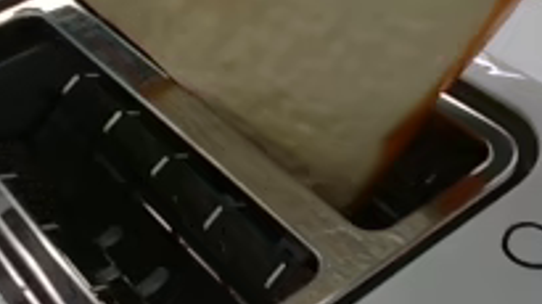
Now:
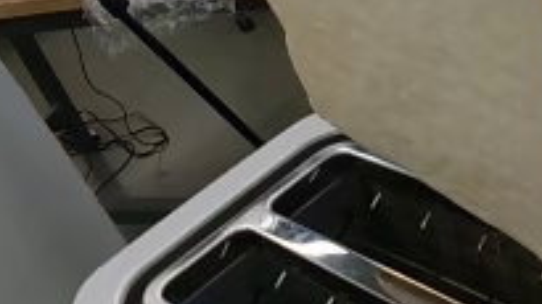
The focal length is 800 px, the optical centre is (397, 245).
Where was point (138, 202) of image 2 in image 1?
hidden
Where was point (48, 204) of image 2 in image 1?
out of view
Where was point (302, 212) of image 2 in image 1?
hidden
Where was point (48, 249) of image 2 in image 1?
out of view
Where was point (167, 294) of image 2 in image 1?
out of view
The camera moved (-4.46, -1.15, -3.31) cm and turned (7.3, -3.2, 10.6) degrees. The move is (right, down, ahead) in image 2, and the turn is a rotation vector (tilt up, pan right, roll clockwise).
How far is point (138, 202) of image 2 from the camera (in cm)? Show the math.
Match in image 1: hidden, so can't triangulate
Depth ≈ 224.1 cm
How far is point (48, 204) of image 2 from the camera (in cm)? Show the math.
Match in image 1: out of view, so can't triangulate
Depth ≈ 141.5 cm
